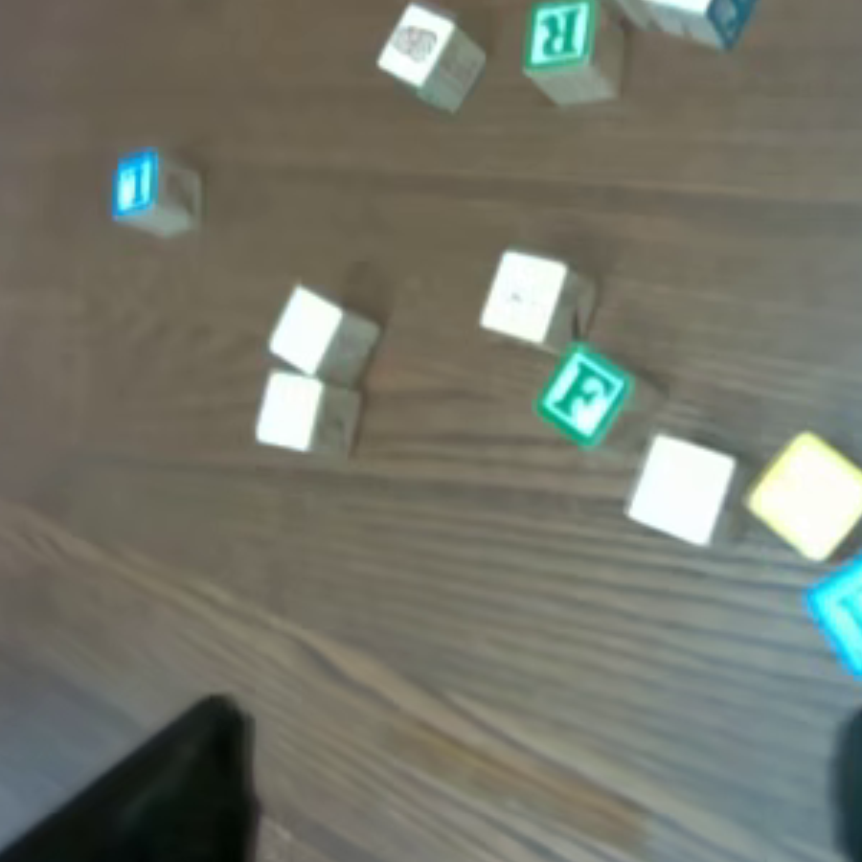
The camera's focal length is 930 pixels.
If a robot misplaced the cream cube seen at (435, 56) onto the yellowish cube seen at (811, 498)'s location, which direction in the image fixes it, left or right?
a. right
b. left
b
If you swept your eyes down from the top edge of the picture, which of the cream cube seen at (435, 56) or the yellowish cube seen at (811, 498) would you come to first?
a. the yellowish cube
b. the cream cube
b
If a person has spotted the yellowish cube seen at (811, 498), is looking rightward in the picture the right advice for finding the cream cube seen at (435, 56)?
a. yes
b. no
b
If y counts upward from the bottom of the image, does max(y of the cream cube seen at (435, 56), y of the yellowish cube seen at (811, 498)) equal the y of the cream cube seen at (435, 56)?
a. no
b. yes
b
